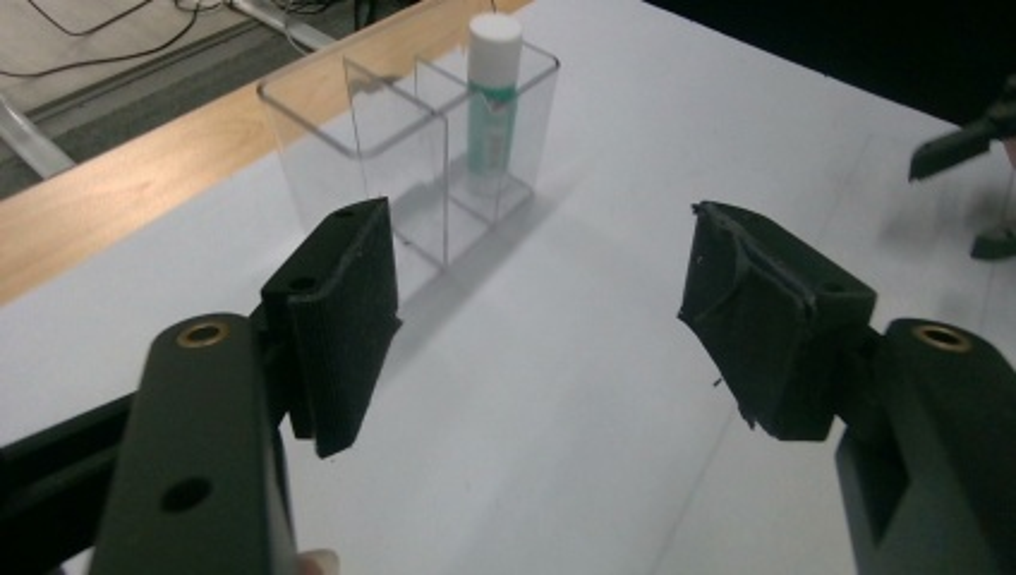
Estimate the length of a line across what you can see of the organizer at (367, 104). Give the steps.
Actual size ≈ 13.7 cm
Edges: (298, 208), (555, 79)
Apparent size = √((555 − 298)² + (208 − 79)²) = 288 px
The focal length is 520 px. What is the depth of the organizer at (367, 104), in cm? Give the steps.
Depth = focal length × actual size ÷ apparent size = 520 × 13.7 ÷ 288 = 24.7 cm
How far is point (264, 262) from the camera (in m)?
0.27
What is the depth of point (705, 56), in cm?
44.3
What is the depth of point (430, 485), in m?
0.21
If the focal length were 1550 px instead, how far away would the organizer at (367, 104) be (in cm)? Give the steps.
Depth = focal length × actual size ÷ apparent size = 1550 × 13.7 ÷ 288 = 73.7 cm
